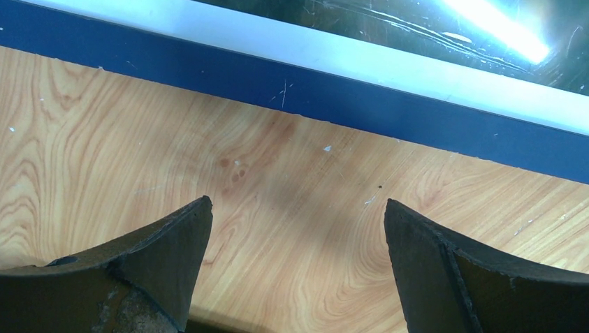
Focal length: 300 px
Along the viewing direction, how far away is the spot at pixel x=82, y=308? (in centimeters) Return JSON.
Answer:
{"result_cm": 6.0}
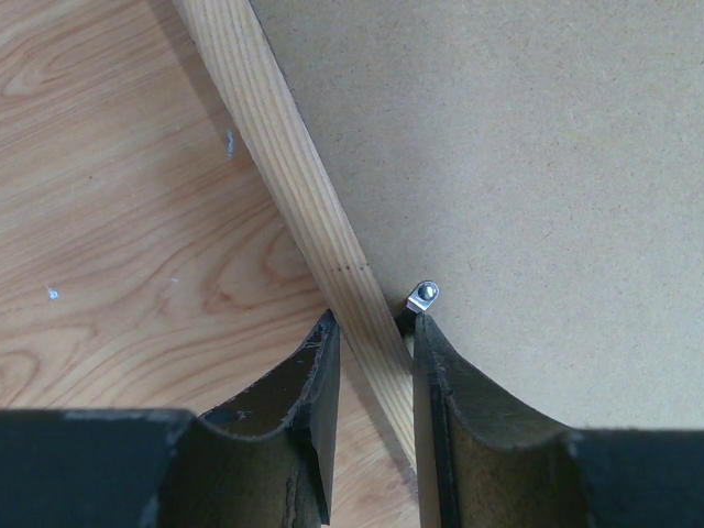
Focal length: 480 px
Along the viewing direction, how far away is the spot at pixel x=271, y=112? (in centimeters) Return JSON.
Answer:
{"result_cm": 11.8}
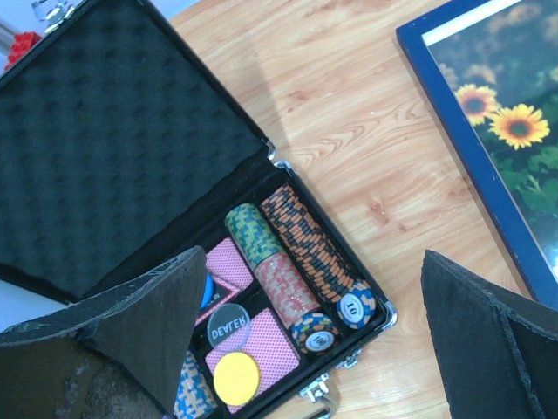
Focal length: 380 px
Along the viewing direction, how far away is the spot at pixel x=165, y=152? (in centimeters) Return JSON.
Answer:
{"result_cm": 39.3}
